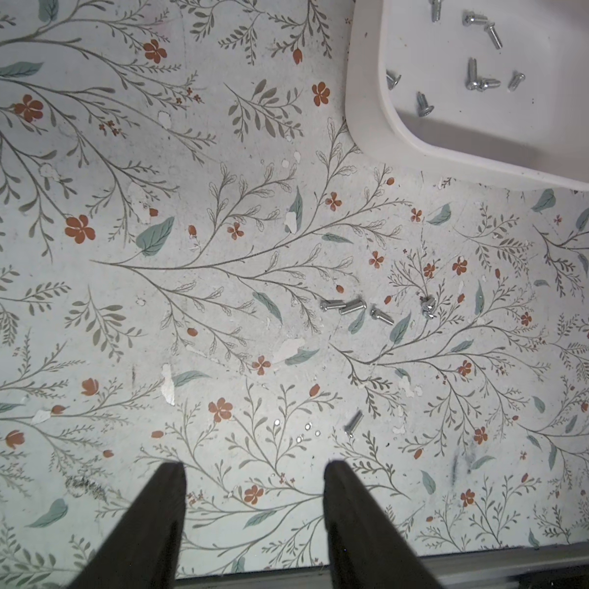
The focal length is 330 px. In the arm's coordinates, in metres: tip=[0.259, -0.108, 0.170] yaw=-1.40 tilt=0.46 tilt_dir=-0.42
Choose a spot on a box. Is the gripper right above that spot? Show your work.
Box: at (474, 159)
Spot straight below the gripper: (203, 344)
Error right in the picture ~ 0.177 m
Error up in the picture ~ 0.124 m
Picture right, in the arm's axes = (cos(yaw), sin(yaw)) = (cos(-1.40), sin(-1.40)) = (0.170, -0.985)
Picture up, in the arm's axes = (-sin(yaw), cos(yaw)) = (0.985, 0.170)
Move = error right * picture right + error up * picture up = 0.177 * (0.170, -0.985) + 0.124 * (0.985, 0.170) = (0.152, -0.153) m
Target = tip + move = (0.259, -0.108) + (0.152, -0.153) = (0.411, -0.261) m
Length of the move = sqrt(0.152**2 + (-0.153)**2) = 0.216 m
Lined up (within 0.02 m)? 0.216 >= 0.02, so no
